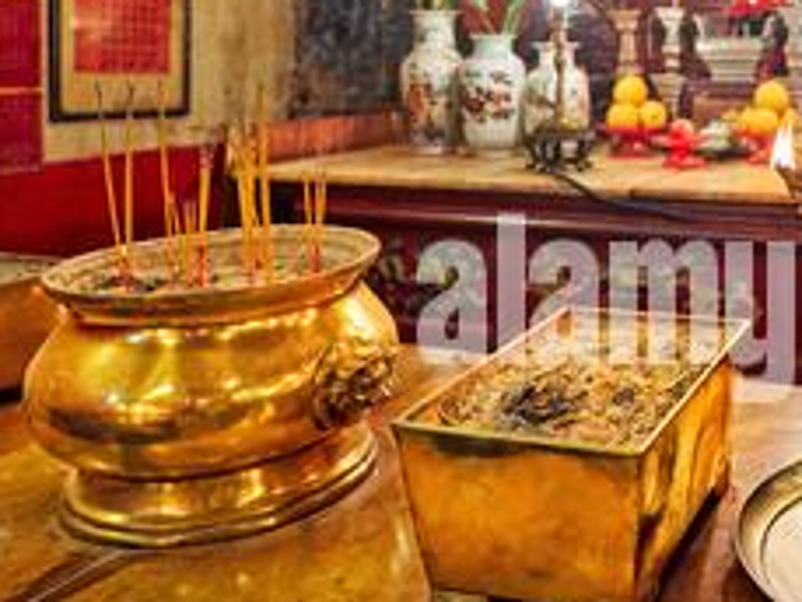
[request] For this image, determine the depth of the gold offering bowl seen at [211, 390]. [feet]
[reply] 4.5 ft
[request] If I drew a straight line from the brass offering box seen at [569, 488] to the gold offering bowl seen at [211, 390], how long would it be, in feet?
[reply] 1.2 ft
[request] Compared with the point at [92, 362], is the brass offering box seen at [569, 488] farther from the camera? Reply YES or NO.
[reply] NO
[request] What's the distance from my viewpoint to the point at [8, 155], in feet?
[reply] 7.7 ft
[request] I'd like the distance from the camera to the point at [544, 470]. [feet]
[reply] 4.0 ft
[request] How far off is the point at [215, 379] from whoever took this picture, in feet?
[reply] 4.5 ft
